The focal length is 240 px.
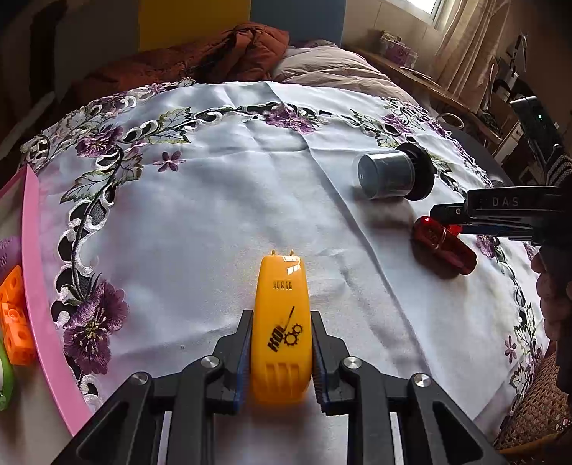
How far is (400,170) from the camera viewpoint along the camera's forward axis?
18.4 centimetres

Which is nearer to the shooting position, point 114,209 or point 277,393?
point 277,393

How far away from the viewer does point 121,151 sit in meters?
0.193

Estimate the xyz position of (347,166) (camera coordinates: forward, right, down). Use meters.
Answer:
(0.228, 0.063, -0.067)

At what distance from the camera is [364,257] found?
0.163 m

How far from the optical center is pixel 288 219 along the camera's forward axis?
0.169m

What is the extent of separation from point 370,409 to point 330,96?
1.336 feet

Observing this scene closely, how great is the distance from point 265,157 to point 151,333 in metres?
0.170

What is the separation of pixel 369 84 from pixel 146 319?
2.040 feet

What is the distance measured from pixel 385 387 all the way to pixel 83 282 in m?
0.178

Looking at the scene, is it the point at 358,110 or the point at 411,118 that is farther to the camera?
the point at 411,118

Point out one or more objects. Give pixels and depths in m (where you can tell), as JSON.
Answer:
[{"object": "orange block", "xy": [13, 313]}, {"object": "pink tray", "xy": [36, 294]}, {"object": "white embroidered cloth", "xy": [217, 202], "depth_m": 0.166}, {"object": "purple ball", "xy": [2, 259]}, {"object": "orange jacket", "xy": [224, 56], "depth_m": 0.446}, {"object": "wicker basket", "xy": [535, 409]}]

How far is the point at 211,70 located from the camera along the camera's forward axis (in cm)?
45.3

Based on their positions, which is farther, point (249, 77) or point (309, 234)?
point (249, 77)

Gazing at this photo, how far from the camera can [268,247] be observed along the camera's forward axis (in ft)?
0.498

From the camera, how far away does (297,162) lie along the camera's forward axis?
0.213m

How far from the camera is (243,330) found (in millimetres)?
93

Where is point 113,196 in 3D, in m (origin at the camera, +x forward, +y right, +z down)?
(0.158, -0.144, -0.034)
